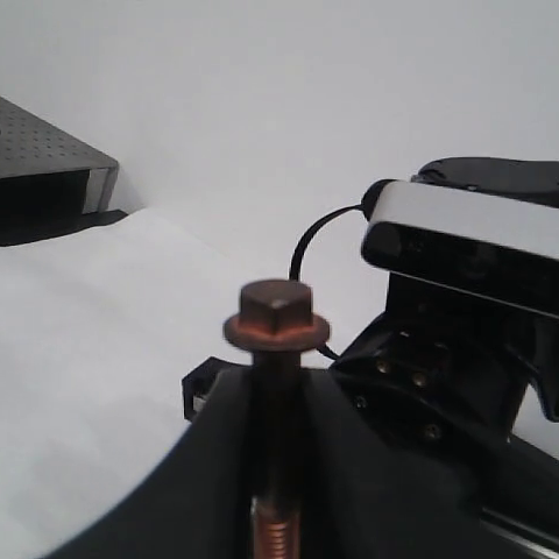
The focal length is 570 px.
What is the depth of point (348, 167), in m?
0.734
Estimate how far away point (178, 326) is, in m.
0.630
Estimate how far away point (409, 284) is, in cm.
21.3
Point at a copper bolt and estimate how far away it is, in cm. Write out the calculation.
Position in the image: (275, 326)
Endpoints: (270, 280), (300, 507)
Size in pixels = √((300 - 270)² + (507 - 280)²) = 229 px
True size ≈ 4.2 cm
Depth = focal length × true size / size in pixels = 570 × 4.2 / 229 = 10.5 cm
